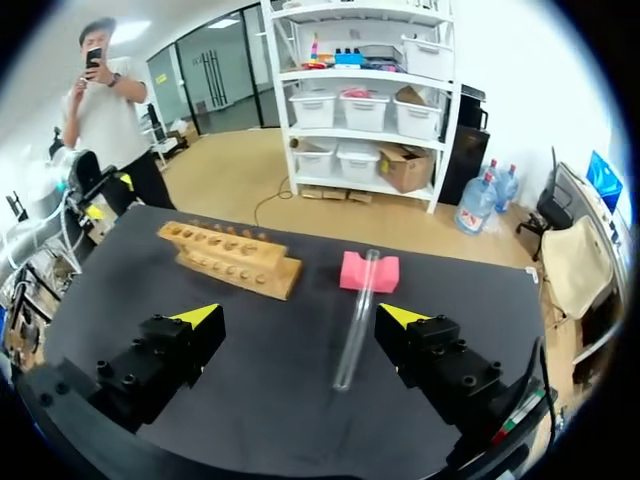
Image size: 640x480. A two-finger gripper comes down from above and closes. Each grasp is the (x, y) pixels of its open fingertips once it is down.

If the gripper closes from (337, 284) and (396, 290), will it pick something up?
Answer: Yes

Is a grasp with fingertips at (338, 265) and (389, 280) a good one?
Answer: No

